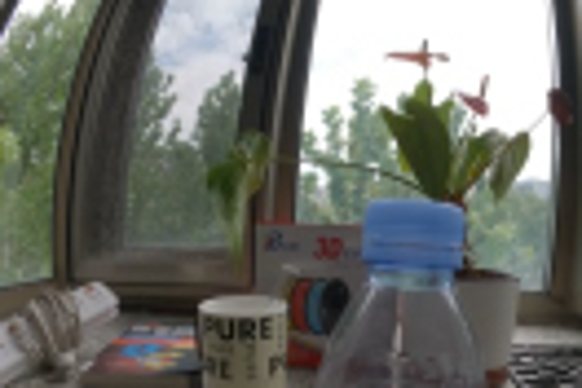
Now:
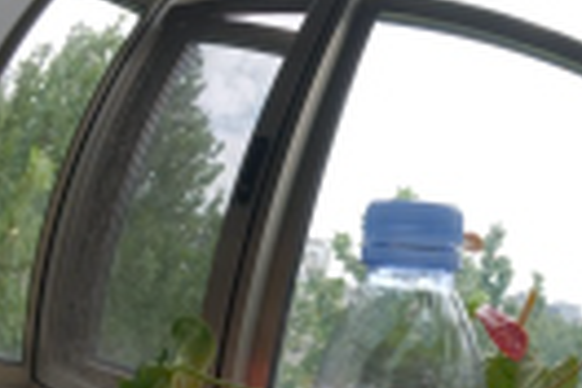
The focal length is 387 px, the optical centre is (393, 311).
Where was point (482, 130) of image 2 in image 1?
[436, 6]
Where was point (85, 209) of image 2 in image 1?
[102, 124]
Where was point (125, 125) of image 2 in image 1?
[127, 51]
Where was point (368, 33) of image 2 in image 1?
out of view
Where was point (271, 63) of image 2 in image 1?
out of view
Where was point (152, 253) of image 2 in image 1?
[174, 138]
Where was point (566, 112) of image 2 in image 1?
out of view
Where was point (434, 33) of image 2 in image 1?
out of view
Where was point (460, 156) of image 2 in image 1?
[421, 26]
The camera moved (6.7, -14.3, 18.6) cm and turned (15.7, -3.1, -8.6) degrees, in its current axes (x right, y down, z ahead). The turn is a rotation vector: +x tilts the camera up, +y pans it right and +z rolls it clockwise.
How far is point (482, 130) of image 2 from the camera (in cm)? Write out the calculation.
In image 1: (436, 6)
Lens distortion: too large to triangulate
Estimated depth ≈ 73.6 cm
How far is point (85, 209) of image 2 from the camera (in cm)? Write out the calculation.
In image 1: (102, 124)
Lens distortion: too large to triangulate
Estimated depth ≈ 64.7 cm
